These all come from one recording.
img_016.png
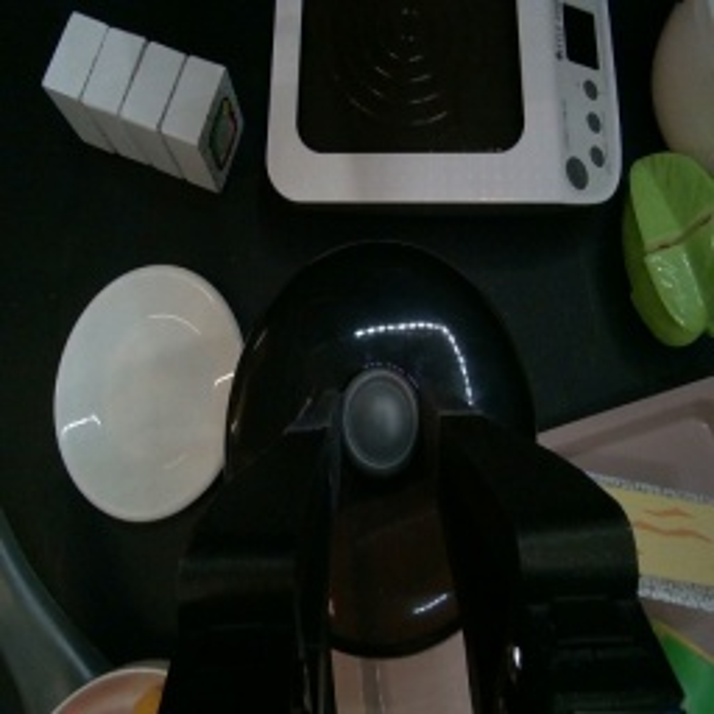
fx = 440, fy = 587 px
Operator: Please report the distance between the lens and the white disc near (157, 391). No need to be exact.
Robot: 9 inches
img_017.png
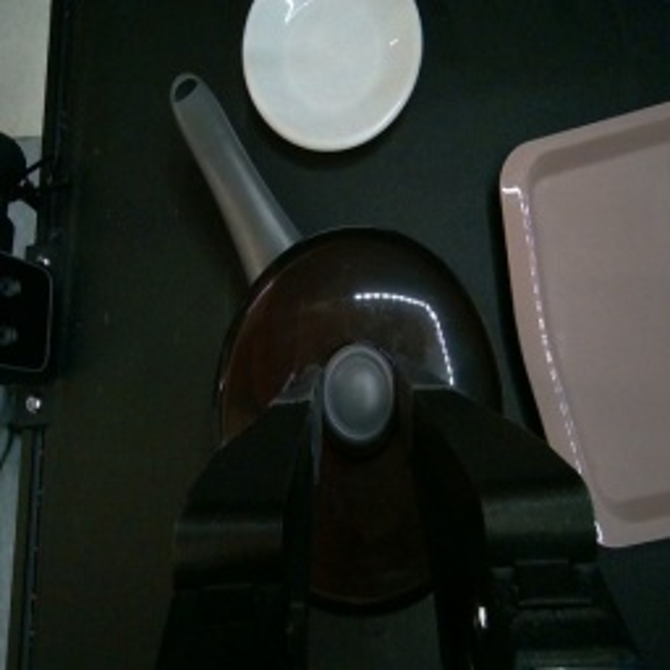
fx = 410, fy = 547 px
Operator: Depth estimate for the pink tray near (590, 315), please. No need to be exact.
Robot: 8 inches
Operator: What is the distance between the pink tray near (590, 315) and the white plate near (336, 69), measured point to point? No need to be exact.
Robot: 7 inches
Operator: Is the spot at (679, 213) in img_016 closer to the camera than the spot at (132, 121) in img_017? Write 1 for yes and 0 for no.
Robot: 1
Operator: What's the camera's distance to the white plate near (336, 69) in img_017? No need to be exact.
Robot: 10 inches
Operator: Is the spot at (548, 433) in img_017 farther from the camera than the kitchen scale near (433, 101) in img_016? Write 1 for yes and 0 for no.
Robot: 0
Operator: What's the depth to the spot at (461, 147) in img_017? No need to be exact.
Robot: 9 inches
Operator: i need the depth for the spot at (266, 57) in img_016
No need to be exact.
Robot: 11 inches
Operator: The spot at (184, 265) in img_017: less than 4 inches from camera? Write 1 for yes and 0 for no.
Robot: 0
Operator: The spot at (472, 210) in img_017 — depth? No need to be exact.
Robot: 9 inches
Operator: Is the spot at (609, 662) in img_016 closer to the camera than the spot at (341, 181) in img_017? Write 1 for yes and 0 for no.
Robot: 1
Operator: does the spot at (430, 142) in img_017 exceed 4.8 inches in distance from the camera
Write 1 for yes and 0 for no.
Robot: 1
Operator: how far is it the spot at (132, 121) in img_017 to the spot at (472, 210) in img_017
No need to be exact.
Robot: 8 inches
